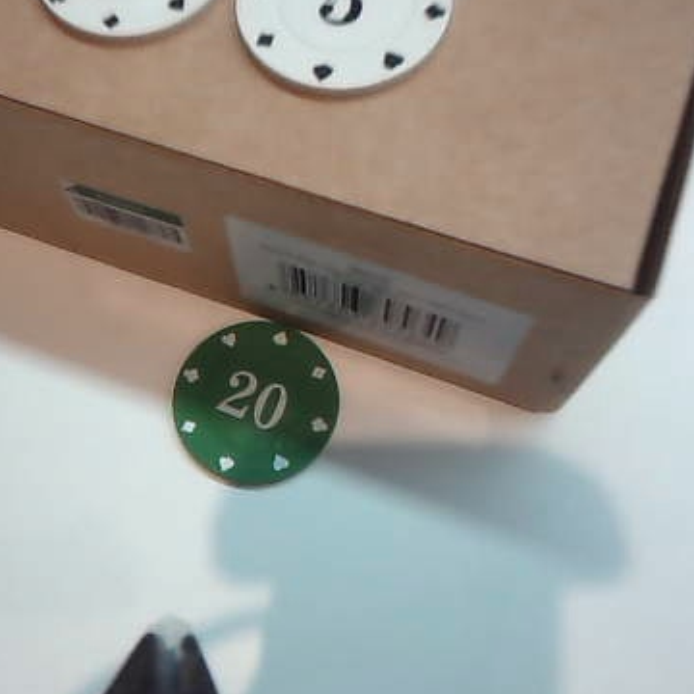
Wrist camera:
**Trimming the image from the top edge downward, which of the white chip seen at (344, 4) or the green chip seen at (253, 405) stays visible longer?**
the green chip

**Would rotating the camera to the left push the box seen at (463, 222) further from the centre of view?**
yes

